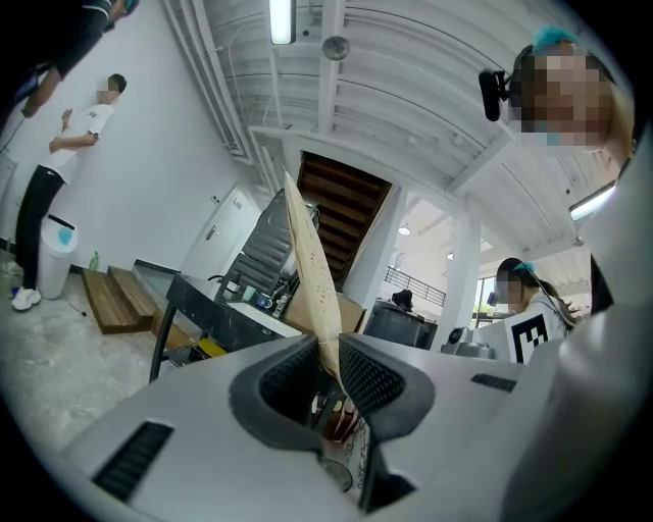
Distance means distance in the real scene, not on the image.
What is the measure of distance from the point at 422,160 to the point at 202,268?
391.7cm

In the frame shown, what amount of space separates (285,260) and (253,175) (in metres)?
2.505

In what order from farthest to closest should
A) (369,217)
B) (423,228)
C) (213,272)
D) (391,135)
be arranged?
(213,272), (423,228), (369,217), (391,135)

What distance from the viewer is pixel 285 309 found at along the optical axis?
3.449 feet

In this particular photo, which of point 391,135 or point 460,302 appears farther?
point 391,135

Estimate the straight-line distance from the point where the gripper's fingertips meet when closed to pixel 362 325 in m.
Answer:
1.116

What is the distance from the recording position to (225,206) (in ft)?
8.278

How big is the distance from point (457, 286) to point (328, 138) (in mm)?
2082

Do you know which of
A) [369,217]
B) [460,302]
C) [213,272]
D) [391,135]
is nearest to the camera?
[460,302]

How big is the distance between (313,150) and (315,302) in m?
2.081

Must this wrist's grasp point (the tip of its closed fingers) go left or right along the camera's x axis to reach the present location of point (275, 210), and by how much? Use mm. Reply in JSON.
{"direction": "left", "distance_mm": 535}

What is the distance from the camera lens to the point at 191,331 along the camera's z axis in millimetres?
879

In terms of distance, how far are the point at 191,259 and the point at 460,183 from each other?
13.244 ft

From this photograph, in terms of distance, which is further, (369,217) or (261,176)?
(261,176)

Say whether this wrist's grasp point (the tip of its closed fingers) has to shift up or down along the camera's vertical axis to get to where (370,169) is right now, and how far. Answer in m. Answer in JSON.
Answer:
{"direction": "up", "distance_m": 1.119}

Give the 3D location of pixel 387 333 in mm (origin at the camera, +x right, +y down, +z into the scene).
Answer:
(600, 734, 1398)

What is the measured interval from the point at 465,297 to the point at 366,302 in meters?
0.991

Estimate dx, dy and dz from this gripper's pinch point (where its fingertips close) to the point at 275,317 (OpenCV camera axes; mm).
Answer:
(-351, 329, 858)

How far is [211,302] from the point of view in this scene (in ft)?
1.915

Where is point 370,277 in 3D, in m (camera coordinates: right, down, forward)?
(0.422, 0.165, 1.449)

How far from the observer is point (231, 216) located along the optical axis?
277.4 cm

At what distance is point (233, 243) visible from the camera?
124.39 inches

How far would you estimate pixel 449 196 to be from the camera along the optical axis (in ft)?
4.647

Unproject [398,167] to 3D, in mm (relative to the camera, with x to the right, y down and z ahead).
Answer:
(768, -1008, 1426)

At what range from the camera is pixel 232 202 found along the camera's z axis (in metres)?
2.629

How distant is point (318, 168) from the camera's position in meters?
1.949
